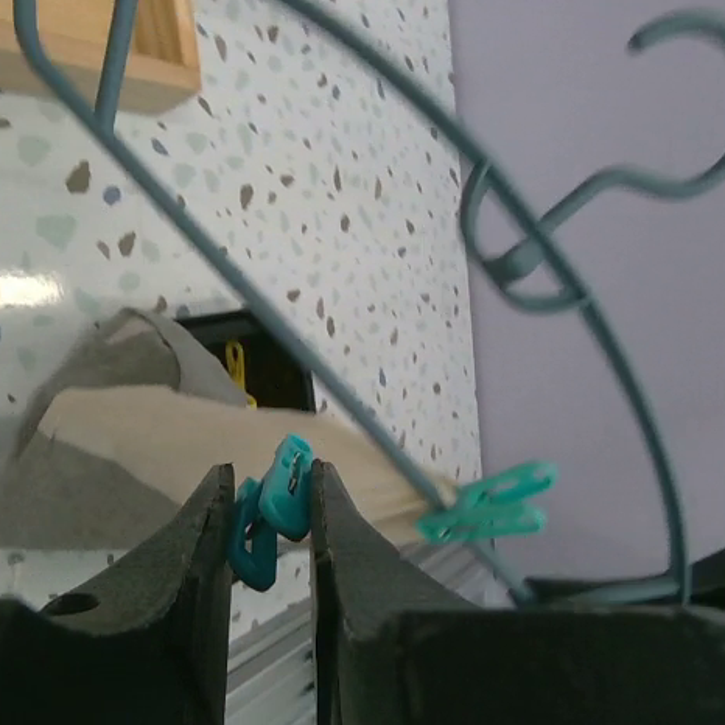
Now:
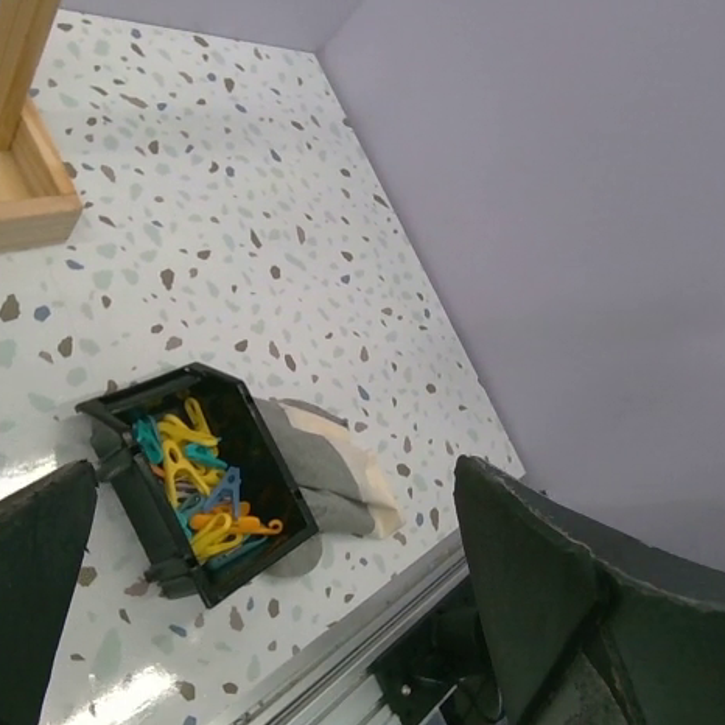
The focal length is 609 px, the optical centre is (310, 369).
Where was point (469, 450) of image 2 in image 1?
[447, 458]
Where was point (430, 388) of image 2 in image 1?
[436, 388]
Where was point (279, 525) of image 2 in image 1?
hidden
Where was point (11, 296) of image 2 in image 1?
[85, 163]
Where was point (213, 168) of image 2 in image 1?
[321, 82]
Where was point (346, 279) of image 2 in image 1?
[402, 252]
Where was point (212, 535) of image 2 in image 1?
hidden
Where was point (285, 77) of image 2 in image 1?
[414, 1]
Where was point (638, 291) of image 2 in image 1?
[668, 375]
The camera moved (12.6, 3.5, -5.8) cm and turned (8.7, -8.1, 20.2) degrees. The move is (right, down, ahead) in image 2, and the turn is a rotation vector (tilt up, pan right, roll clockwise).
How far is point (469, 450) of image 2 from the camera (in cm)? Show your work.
In image 1: (447, 458)
Lens distortion: small
With the camera's turn undone = (447, 458) rotated by (-8.7, 8.1, -20.2) degrees = (586, 486)
Parallax in x = 586 − 469 = 117 px
Pixels from centre = 586 − 310 = 276 px
Depth = (focal length × move right − pixels from centre × move ahead) / parallax = (609 × 12.6 − 276 × (-5.8)) / 117 = (7673.4 − (-1600.8)) / 117 = 9274.2 / 117 = 79.3 cm
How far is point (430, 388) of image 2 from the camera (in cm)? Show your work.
In image 1: (436, 388)
Lens distortion: small
With the camera's turn undone = (436, 388) rotated by (-8.7, 8.1, -20.2) degrees = (545, 420)
Parallax in x = 545 − 430 = 115 px
Pixels from centre = 545 − 310 = 235 px
Depth = (focal length × move right − pixels from centre × move ahead) / parallax = (609 × 12.6 − 235 × (-5.8)) / 115 = (7673.4 − (-1363)) / 115 = 9036.4 / 115 = 78.6 cm
